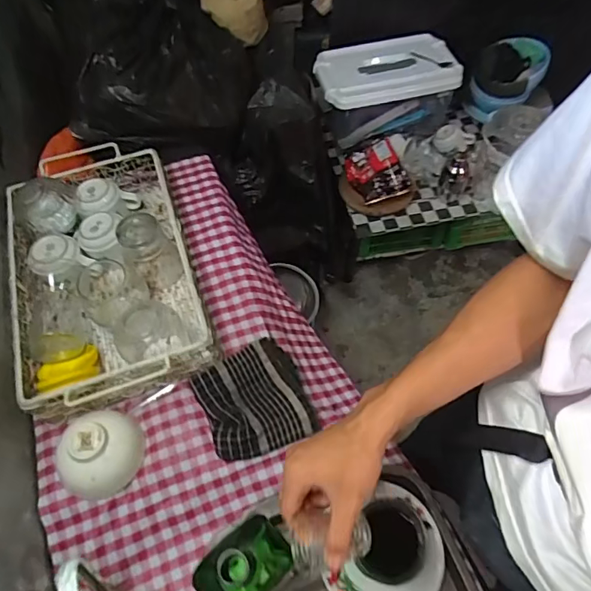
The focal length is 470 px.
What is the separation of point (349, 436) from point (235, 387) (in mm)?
285

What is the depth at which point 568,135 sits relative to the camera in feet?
1.053

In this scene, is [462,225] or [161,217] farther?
[462,225]

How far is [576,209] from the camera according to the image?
344 mm

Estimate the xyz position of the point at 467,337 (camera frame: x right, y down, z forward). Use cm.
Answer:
(14.9, 3.6, 40.6)

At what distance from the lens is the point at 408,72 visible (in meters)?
1.270

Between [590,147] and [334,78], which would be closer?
[590,147]

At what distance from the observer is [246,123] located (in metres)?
0.941

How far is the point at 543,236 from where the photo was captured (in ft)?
1.216

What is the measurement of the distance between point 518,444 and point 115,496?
479 mm

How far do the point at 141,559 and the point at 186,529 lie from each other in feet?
0.202

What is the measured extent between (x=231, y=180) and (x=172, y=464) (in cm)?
62.0

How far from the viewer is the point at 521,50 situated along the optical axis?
50.42 inches

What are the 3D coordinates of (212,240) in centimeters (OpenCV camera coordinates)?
(-14.2, -9.4, 79.4)

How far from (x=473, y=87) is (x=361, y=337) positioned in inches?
32.62

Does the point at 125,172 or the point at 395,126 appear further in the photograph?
the point at 395,126

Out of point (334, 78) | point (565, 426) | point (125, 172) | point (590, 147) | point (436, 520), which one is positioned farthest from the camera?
point (334, 78)

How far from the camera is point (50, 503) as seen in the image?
59.4 centimetres

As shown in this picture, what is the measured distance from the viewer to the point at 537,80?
1322 millimetres

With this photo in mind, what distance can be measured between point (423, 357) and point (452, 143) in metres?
1.047

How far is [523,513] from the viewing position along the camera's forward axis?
16.24 inches

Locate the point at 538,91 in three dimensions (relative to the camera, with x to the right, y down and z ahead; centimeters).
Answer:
(72.1, -60.6, 137.6)

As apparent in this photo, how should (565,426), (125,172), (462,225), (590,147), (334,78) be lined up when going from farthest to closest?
(462,225), (334,78), (125,172), (565,426), (590,147)
